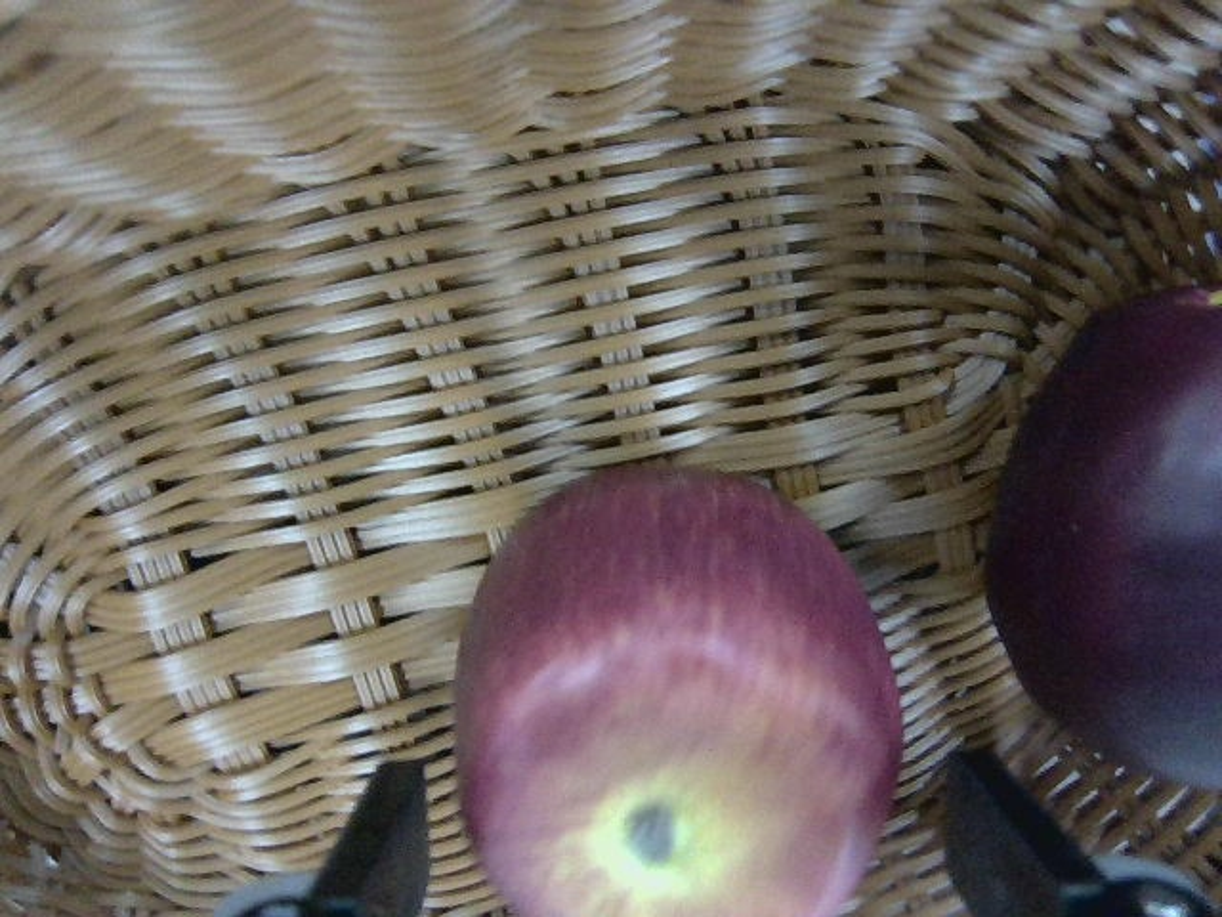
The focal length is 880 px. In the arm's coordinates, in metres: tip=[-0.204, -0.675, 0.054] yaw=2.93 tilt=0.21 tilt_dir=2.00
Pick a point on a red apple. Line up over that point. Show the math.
Red apple: at (678, 726)
Going straight down, the gripper lands at: (682, 784)
Offset right in the picture ≈ -0.006 m
Offset up in the picture ≈ 0.028 m
Picture right, in the arm's axes = (cos(yaw), sin(yaw)) = (cos(2.93), sin(2.93)) = (-0.978, 0.210)
Picture up, in the arm's axes = (-sin(yaw), cos(yaw)) = (-0.210, -0.978)
Move = offset right * picture right + offset up * picture up = -0.006 * (-0.978, 0.210) + 0.028 * (-0.210, -0.978) = (0.000, -0.029) m
New position = tip + move = (-0.204, -0.675) + (0.000, -0.029) = (-0.204, -0.704) m
Distance to move = sqrt(0.000^2 + (-0.029)^2) = 0.029 m
Lined up already (within 0.02 m)? 0.029 >= 0.02, so no
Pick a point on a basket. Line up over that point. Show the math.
Basket: at (478, 383)
Going straight down, the gripper lands at: (682, 784)
Offset right in the picture ≈ -0.033 m
Offset up in the picture ≈ 0.069 m
Picture right, in the arm's axes = (cos(yaw), sin(yaw)) = (cos(2.93), sin(2.93)) = (-0.978, 0.210)
Picture up, in the arm's axes = (-sin(yaw), cos(yaw)) = (-0.210, -0.978)
Move = offset right * picture right + offset up * picture up = -0.033 * (-0.978, 0.210) + 0.069 * (-0.210, -0.978) = (0.018, -0.074) m
New position = tip + move = (-0.204, -0.675) + (0.018, -0.074) = (-0.186, -0.749) m
Distance to move = sqrt(0.018^2 + (-0.074)^2) = 0.076 m
Lined up already (within 0.02 m)? 0.076 >= 0.02, so no
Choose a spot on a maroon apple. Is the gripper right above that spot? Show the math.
Maroon apple: at (1127, 537)
Going straight down, the gripper lands at: (682, 784)
Offset right in the picture ≈ 0.065 m
Offset up in the picture ≈ 0.051 m
Picture right, in the arm's axes = (cos(yaw), sin(yaw)) = (cos(2.93), sin(2.93)) = (-0.978, 0.210)
Picture up, in the arm's axes = (-sin(yaw), cos(yaw)) = (-0.210, -0.978)
Move = offset right * picture right + offset up * picture up = 0.065 * (-0.978, 0.210) + 0.051 * (-0.210, -0.978) = (-0.074, -0.036) m
New position = tip + move = (-0.204, -0.675) + (-0.074, -0.036) = (-0.278, -0.711) m
Distance to move = sqrt((-0.074)^2 + (-0.036)^2) = 0.082 m
Lined up (within 0.02 m)? 0.082 >= 0.02, so no
